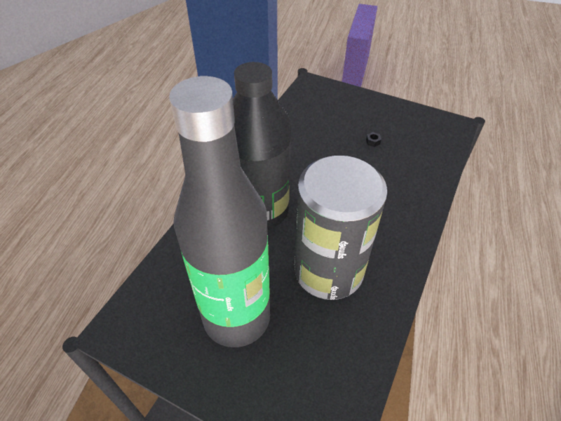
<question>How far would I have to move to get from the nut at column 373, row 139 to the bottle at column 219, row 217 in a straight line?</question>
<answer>about 33.9 cm</answer>
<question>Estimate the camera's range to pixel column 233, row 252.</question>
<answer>about 26.3 cm</answer>
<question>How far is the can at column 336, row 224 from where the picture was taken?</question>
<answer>about 30.9 cm</answer>
